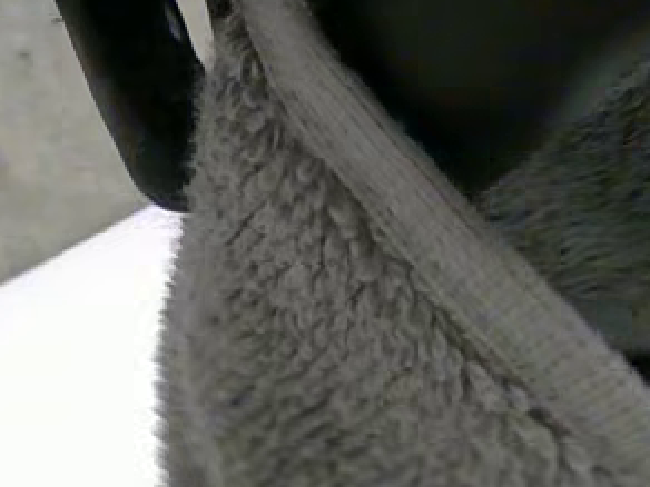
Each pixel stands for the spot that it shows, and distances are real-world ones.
The spot at pixel (25,103) to the spot at pixel (27,123), how far? Reply in plain English. -> Best guess: 1.5 centimeters.
distance camera the spot at pixel (27,270)
Reply in plain English. -> Around 66.6 centimeters.
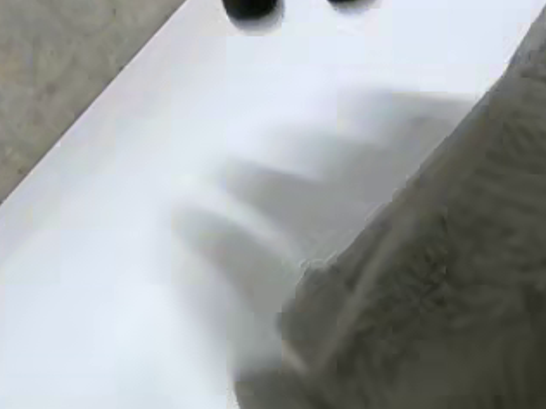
The spot at pixel (23,97) to the spot at pixel (92,87), how far? Reply in plain English. -> Best guess: 5.0 centimeters.
distance camera the spot at pixel (23,97)
Reply in plain English. -> Around 51.8 centimeters.
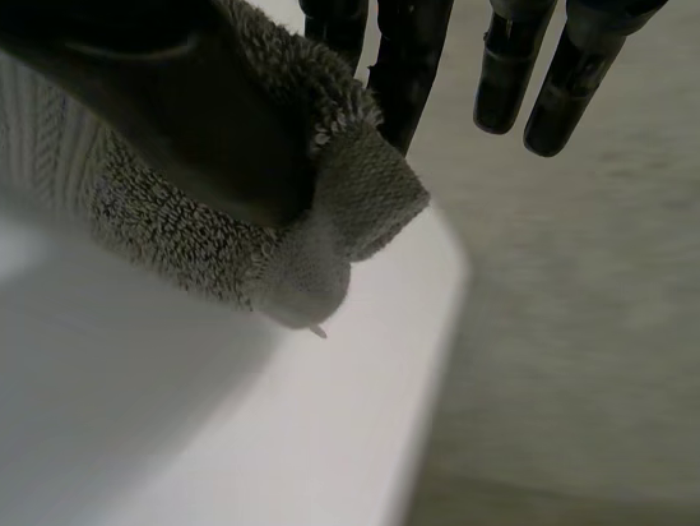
The spot at pixel (390,293) to the spot at pixel (608,382), how far? Reply in plain English. -> Best guess: 42.7 centimeters.
distance camera the spot at pixel (608,382)
Reply in plain English. -> Around 68.6 centimeters.
